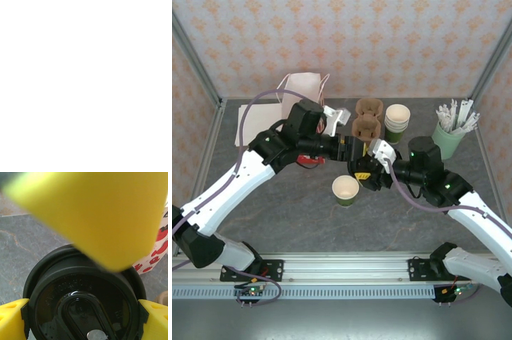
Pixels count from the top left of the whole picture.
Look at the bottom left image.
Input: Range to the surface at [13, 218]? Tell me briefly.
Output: The surface at [13, 218] has a depth from the camera of 60.4 cm.
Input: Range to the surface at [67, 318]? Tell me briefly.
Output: The surface at [67, 318] has a depth from the camera of 8.8 cm.
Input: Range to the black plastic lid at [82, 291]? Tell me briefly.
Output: The black plastic lid at [82, 291] has a depth from the camera of 8.4 cm.
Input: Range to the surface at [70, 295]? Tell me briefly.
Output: The surface at [70, 295] has a depth from the camera of 8.2 cm.
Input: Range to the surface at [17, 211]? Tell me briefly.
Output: The surface at [17, 211] has a depth from the camera of 69.0 cm.
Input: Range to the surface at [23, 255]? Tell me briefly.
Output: The surface at [23, 255] has a depth from the camera of 47.2 cm.
